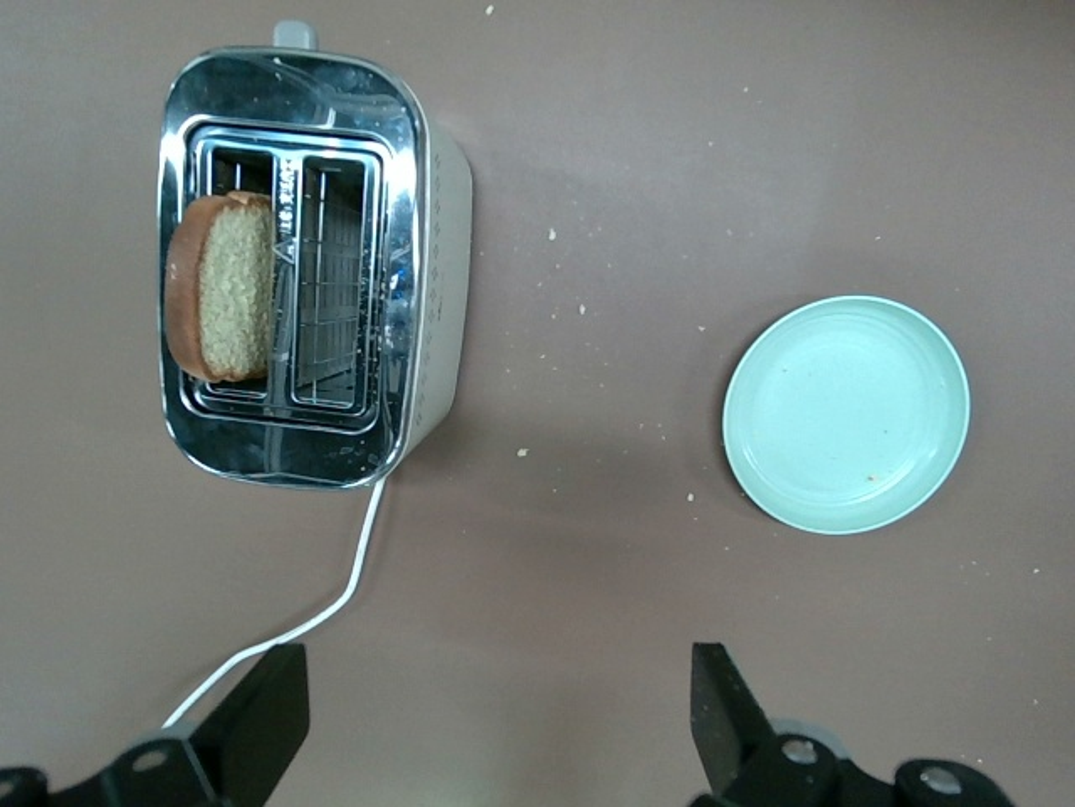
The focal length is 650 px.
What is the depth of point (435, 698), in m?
0.613
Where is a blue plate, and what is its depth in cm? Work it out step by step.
Position in the image: (849, 399)
Opposite edges: (757, 503), (934, 325)
Size in the image = √((934 - 757)² + (503 - 325)²) = 251 px
Actual size ≈ 19.9 cm
Depth = focal length × actual size / size in the image = 650 × 19.9 / 251 = 51.5 cm
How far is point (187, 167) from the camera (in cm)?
35.5
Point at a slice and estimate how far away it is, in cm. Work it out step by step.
Position in the image: (219, 278)
Opposite edges: (219, 197), (219, 380)
Size in the image = 380 - 197 = 183 px
Actual size ≈ 9.7 cm
Depth = focal length × actual size / size in the image = 650 × 9.7 / 183 = 34.5 cm
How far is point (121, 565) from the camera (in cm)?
60.1
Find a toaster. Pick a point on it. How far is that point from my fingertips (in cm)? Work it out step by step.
Where the fingertips would meet: pixel (502, 657), depth ≈ 16.4 cm
Toaster: pixel (289, 121), depth ≈ 34.6 cm
Forward = object depth - fingertip depth = 34.6 - 16.4 = 18.2 cm
Right of the fingertips ≈ -12.5 cm
Down from the fingertips ≈ -21.7 cm
Total distance = √(forward² + right² + down²) = √(18.2² + (-12.5)² + (-21.7)²) = 31.0 cm
